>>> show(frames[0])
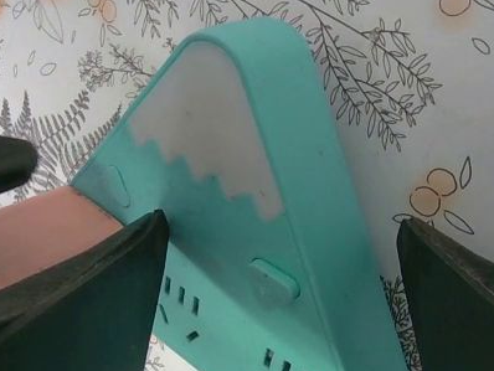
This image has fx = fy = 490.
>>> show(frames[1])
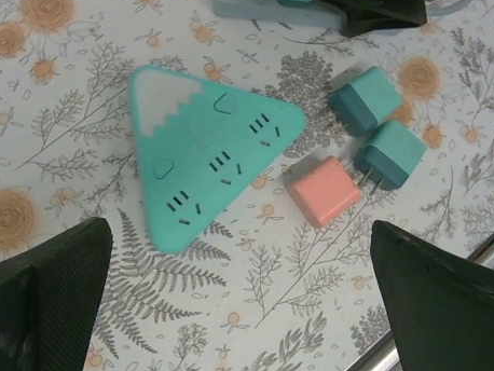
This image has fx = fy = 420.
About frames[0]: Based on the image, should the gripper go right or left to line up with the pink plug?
left
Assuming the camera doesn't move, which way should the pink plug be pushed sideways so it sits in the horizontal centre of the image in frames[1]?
left
